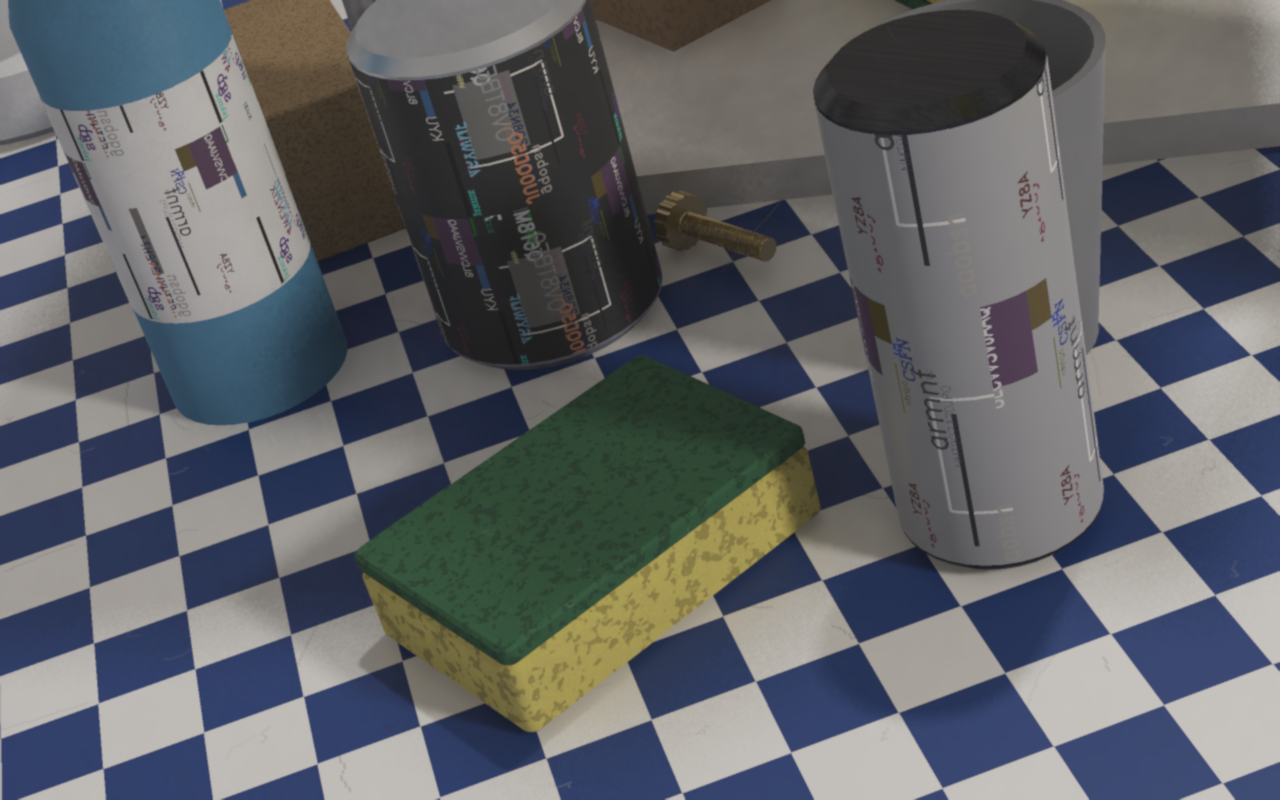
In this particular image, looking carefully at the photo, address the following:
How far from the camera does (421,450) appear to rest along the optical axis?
24.91 inches

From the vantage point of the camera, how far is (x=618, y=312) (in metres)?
0.649

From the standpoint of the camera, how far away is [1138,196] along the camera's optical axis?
0.656 meters

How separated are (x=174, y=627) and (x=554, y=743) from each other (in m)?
0.134

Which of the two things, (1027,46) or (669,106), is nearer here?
(1027,46)

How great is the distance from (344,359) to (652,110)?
0.149 metres

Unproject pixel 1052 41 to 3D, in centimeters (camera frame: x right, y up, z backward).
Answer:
(11.4, 9.9, -57.9)

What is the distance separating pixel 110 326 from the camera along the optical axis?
2.431 ft

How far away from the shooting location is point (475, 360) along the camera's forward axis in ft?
2.158

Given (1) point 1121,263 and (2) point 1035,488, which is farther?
(1) point 1121,263

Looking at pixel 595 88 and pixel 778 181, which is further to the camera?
pixel 778 181

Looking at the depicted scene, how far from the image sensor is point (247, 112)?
63.1 cm

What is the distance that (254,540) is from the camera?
2.016ft

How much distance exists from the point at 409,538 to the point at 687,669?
0.268 ft

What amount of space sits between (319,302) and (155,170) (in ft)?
0.250

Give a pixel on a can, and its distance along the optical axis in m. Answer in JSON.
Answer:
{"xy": [964, 283], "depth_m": 0.476}

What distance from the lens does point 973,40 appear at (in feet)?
1.554

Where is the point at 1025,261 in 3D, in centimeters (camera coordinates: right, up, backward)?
(8.8, 3.2, -47.7)
